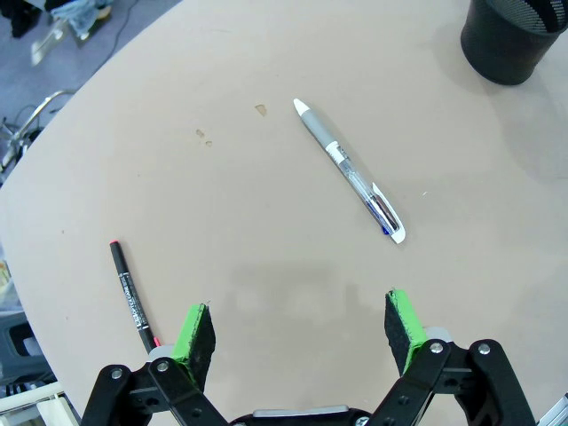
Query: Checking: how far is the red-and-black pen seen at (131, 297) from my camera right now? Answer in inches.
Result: 10.3 in
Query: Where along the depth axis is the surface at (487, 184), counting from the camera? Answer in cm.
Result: 22.9 cm
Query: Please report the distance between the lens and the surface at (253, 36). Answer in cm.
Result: 27.8 cm
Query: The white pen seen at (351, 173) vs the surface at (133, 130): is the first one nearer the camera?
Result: yes
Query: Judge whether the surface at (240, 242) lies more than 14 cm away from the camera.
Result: yes
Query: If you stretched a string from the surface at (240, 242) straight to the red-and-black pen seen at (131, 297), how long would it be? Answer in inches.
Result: 4.5 in
